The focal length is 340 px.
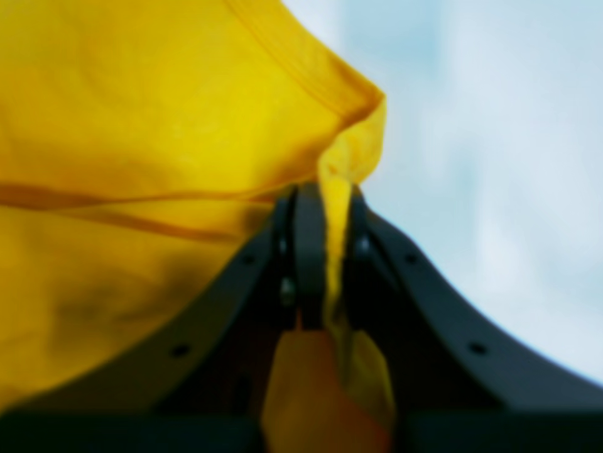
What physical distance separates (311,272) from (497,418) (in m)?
0.06

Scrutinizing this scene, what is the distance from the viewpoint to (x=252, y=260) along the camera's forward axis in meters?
0.09

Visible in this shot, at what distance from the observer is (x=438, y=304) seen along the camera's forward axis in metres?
0.07

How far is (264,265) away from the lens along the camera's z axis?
85 millimetres

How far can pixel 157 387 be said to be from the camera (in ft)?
0.17

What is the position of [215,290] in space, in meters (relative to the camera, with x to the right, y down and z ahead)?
(-0.019, 0.014, 0.077)

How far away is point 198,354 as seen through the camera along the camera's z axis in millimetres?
60

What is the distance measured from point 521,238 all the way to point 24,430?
17.1 centimetres

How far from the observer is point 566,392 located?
47mm

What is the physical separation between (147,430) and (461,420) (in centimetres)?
3.6

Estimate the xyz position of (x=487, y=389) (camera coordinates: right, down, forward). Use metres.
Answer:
(0.028, 0.024, 0.049)

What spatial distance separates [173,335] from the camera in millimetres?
65

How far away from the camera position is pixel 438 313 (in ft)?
0.21

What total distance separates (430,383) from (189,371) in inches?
1.75

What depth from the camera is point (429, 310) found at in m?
0.07

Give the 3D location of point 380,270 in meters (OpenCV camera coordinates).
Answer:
(0.020, 0.011, 0.083)
